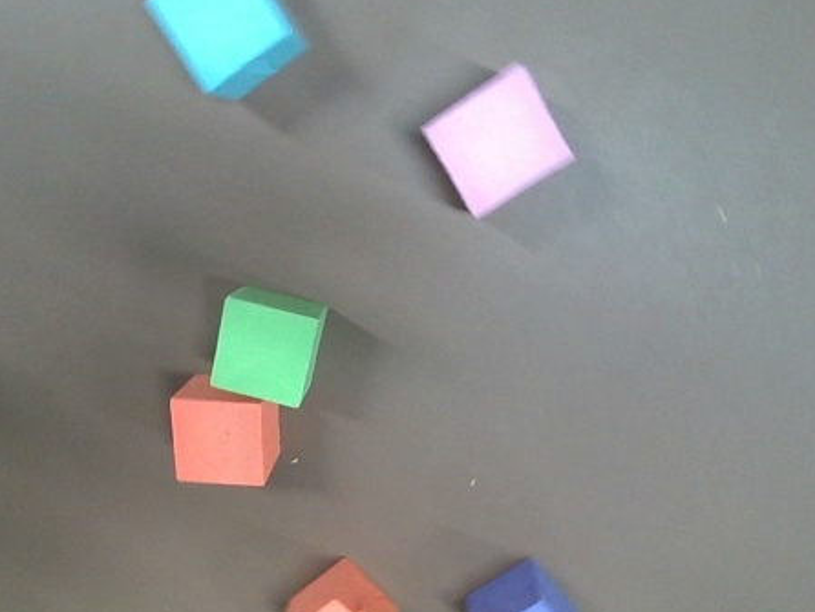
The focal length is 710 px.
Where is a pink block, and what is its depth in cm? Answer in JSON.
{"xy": [499, 141], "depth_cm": 38.9}
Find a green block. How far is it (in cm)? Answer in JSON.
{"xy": [271, 329], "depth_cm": 43.9}
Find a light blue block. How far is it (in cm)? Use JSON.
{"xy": [222, 17], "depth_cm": 39.2}
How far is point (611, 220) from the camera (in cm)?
44.8
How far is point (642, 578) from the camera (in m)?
0.513
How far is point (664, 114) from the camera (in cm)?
42.6
